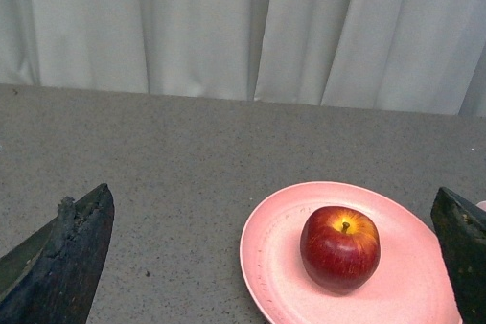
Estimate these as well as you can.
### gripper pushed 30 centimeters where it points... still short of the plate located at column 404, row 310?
no

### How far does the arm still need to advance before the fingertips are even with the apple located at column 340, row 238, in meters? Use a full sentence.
The axial distance from the jaws to the apple located at column 340, row 238 is 0.182 meters.

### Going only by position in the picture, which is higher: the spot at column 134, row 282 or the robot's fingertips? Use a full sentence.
In the picture, the robot's fingertips appear higher than the spot at column 134, row 282.

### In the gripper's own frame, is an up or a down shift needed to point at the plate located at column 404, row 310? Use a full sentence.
To aim directly at the plate located at column 404, row 310, the end effector must shift, in its own frame, down.

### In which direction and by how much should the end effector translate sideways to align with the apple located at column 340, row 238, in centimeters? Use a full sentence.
The side offset from the fingertips to the apple located at column 340, row 238 works out to 9.1 centimeters right.

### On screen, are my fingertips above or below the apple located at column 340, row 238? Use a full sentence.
The fingertips appear above the apple located at column 340, row 238 in the image.

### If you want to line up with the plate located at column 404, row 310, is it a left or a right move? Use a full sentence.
The side of the gripper that the plate located at column 404, row 310 is on is the right.

